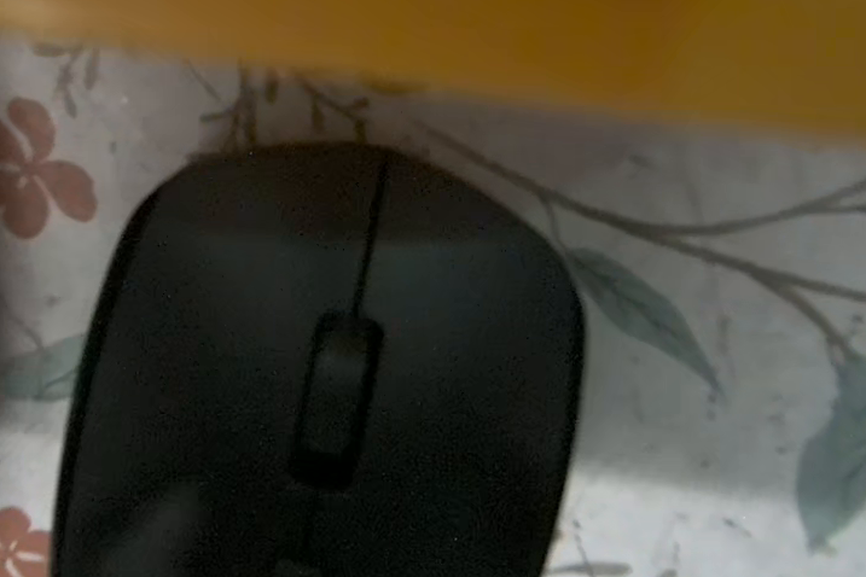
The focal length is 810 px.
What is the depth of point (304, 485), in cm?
9.1
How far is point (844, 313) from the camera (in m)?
0.103
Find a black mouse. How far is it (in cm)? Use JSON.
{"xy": [324, 404], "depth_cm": 9.0}
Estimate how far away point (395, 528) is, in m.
0.092
